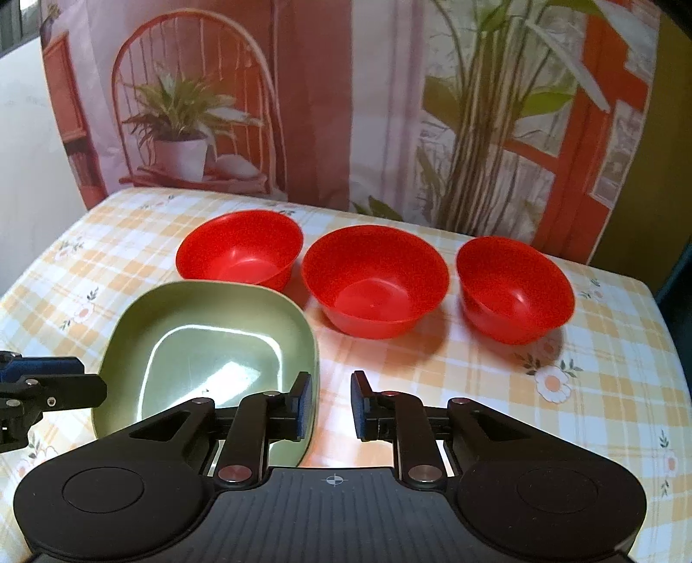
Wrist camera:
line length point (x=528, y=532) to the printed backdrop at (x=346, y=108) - 18 in
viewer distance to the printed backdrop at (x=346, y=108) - 15 in
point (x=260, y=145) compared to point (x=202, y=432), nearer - point (x=202, y=432)
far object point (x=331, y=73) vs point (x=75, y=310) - point (x=331, y=73)
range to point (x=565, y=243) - 15 in
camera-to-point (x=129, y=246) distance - 14 in
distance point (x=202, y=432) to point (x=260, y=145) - 19 in
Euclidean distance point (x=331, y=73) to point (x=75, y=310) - 17 in
